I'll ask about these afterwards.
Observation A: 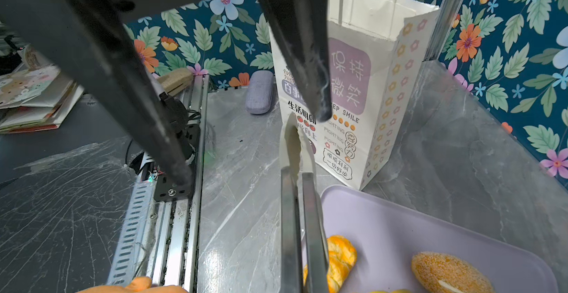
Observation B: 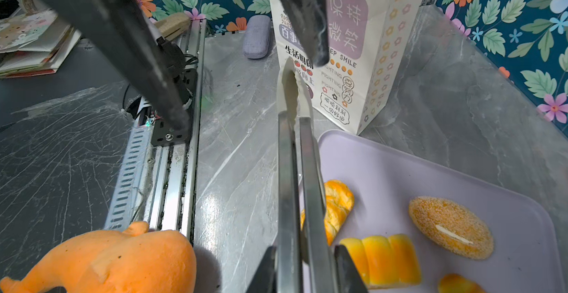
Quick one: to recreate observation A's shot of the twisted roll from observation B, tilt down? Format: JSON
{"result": "no"}

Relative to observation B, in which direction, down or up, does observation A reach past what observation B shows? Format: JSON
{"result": "up"}

